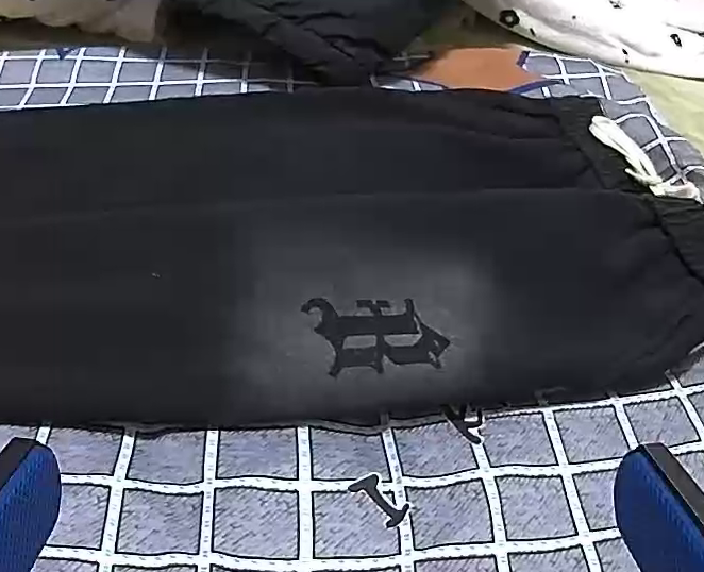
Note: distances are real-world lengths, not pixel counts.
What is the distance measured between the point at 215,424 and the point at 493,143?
318 mm

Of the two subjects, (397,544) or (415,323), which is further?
(415,323)

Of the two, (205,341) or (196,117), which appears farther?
(196,117)

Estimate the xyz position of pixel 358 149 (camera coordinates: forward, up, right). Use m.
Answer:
(0.489, 0.103, 0.005)

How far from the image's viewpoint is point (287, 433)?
30.8 cm

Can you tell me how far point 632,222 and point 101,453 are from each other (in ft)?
1.16

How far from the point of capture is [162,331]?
0.33m

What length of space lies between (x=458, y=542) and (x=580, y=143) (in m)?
0.35

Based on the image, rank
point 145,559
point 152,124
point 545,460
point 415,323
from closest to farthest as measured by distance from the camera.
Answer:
point 145,559 → point 545,460 → point 415,323 → point 152,124

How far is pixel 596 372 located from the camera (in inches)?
13.19

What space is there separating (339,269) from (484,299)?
0.271ft

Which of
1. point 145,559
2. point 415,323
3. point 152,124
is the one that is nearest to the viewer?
point 145,559

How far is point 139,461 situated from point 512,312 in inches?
8.29

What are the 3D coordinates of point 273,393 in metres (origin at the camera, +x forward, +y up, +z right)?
(0.309, -0.052, -0.037)

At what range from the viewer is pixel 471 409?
1.088 feet

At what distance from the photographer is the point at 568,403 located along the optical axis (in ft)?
1.10

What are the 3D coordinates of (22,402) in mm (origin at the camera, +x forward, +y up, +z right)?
(291, -59, -161)

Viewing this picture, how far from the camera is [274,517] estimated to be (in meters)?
0.27

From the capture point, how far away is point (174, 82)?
23.22 inches

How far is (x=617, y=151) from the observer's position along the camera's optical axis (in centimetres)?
48.4

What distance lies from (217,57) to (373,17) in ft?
0.55

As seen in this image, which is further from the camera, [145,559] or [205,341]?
[205,341]

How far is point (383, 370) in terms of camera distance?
319 millimetres
